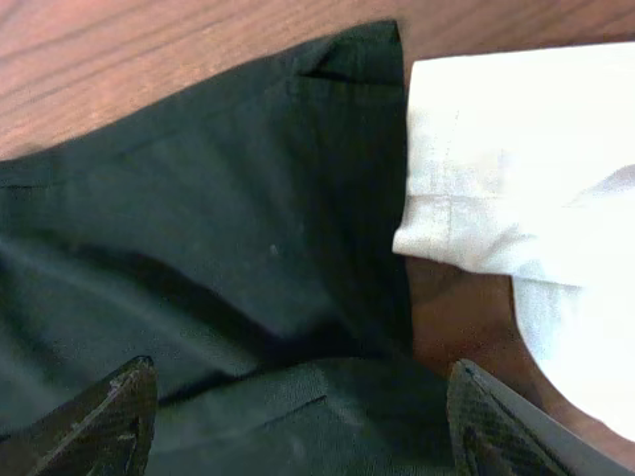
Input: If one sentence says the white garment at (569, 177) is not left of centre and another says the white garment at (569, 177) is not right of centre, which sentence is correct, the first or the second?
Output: the first
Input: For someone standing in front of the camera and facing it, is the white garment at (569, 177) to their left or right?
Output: left
